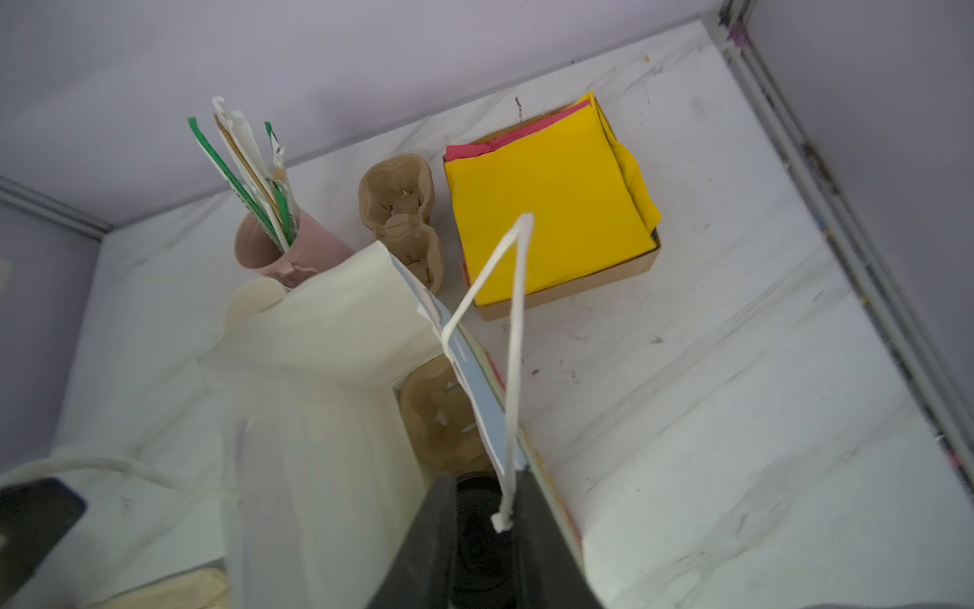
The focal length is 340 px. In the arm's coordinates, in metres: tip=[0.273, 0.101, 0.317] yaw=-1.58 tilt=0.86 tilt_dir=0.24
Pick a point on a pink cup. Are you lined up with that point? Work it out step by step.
Pink cup: at (316, 252)
Where the gripper would land, going straight down: (555, 444)
Offset right in the image ~ -0.272 m
Offset up in the image ~ 0.210 m
Image right, in the arm's axes = (cos(yaw), sin(yaw)) = (cos(-1.58), sin(-1.58)) = (-0.009, -1.000)
Image up, in the arm's axes = (-sin(yaw), cos(yaw)) = (1.000, -0.009)
Move = offset right * image right + offset up * image up = -0.272 * (-0.009, -1.000) + 0.210 * (1.000, -0.009) = (0.212, 0.270) m
New position = tip + move = (0.273, 0.101) + (0.212, 0.270) = (0.485, 0.371) m
Distance to move = sqrt(0.212**2 + 0.270**2) = 0.343 m
Lined up (within 0.02 m)? 0.343 >= 0.02, so no
